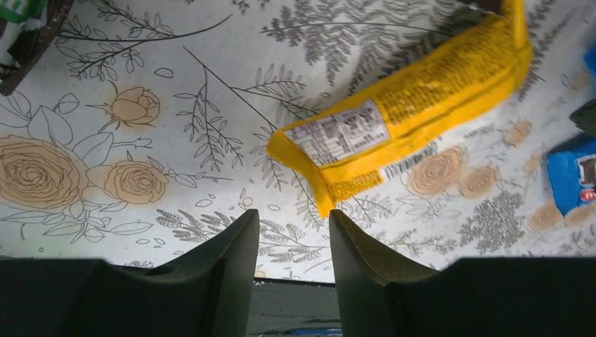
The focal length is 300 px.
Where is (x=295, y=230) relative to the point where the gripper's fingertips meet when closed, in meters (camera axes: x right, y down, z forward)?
(0.000, 0.019, 0.043)

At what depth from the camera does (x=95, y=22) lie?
0.108 metres

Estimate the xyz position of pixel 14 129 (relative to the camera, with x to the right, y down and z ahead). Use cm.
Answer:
(-11.5, -1.7, 12.1)

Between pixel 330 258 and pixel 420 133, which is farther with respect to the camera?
pixel 330 258

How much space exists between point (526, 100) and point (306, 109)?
0.446 feet

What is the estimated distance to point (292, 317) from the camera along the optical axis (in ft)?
0.808

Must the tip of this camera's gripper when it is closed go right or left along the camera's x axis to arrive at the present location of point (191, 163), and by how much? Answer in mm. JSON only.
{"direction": "left", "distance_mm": 51}

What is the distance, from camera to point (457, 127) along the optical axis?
0.163 metres

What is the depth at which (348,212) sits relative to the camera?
0.195 meters

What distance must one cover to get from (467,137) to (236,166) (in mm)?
140

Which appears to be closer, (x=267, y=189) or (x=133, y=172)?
(x=133, y=172)

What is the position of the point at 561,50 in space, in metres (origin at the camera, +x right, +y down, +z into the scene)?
(0.144, -0.066, 0.164)

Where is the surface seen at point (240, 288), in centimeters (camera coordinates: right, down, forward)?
(-1.9, 3.7, 9.5)

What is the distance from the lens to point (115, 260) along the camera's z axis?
0.560 feet

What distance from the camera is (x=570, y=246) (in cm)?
30.2

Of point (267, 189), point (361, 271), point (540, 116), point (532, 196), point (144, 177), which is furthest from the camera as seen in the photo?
point (532, 196)

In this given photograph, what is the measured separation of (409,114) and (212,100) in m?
0.087

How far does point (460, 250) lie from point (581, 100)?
13.6cm

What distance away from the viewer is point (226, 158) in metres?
0.151

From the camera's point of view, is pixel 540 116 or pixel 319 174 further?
pixel 540 116

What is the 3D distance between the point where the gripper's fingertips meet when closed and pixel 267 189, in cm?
2.7

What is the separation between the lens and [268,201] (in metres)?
0.174

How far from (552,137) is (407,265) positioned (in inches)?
7.82

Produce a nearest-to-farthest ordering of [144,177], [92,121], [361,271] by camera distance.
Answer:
[361,271], [92,121], [144,177]

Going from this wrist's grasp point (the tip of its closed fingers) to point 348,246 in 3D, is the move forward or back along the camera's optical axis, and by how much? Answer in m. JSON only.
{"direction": "back", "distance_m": 0.058}

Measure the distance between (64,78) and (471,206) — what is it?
0.252 metres

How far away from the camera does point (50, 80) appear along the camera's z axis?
0.375 feet
